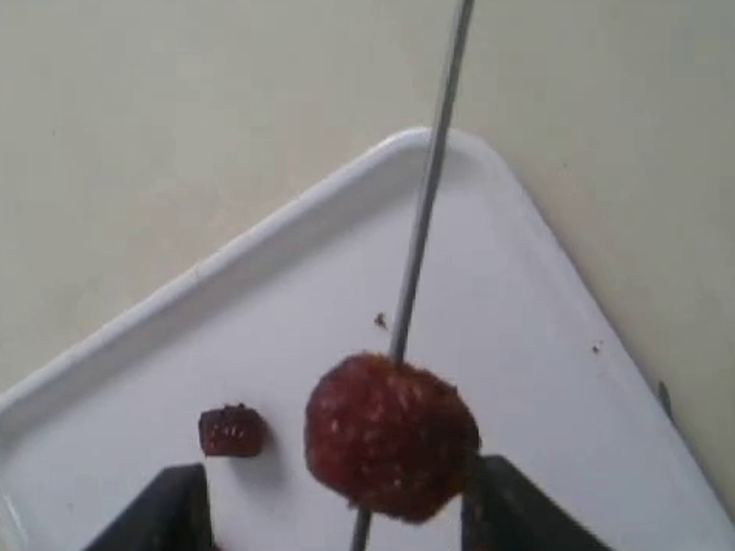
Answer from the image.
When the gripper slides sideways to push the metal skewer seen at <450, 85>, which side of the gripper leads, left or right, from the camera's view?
right
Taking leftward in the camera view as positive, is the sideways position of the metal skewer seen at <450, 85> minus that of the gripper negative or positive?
negative
